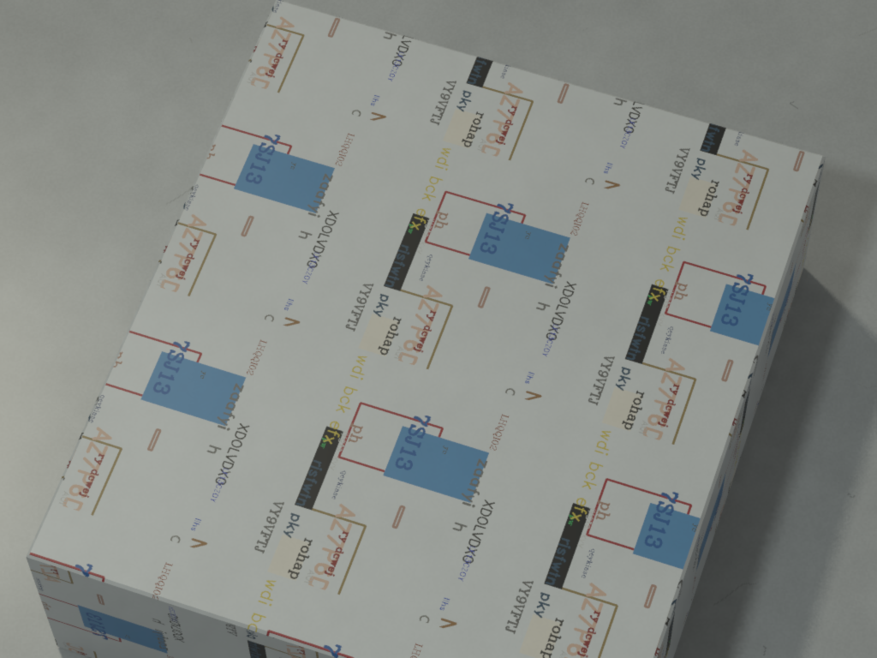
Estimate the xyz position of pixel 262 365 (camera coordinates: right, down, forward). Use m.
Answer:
(-0.046, 0.010, 0.774)

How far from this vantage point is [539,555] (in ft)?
2.452

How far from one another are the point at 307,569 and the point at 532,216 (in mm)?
118

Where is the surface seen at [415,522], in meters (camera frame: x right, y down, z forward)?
(-0.006, 0.049, 0.752)

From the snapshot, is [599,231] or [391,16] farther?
[391,16]

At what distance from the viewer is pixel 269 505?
755mm

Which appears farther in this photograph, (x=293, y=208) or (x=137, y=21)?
(x=137, y=21)

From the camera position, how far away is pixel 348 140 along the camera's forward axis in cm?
80.5

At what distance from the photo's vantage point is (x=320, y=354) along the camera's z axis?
0.775 meters

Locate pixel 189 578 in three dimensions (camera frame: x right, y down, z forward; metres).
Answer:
(-0.063, 0.063, 0.746)

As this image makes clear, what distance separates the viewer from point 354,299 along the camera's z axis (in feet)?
2.566

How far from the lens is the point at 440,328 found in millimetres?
778

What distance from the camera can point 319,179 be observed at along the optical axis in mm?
800

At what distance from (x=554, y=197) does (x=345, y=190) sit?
0.056 metres

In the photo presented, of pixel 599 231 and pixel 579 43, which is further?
pixel 579 43

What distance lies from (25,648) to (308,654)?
0.339 feet

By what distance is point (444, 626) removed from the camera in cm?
73.9

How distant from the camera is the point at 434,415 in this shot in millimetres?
766

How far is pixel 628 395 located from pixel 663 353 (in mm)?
15

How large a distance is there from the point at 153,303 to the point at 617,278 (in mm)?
123

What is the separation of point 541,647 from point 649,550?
3.8 cm
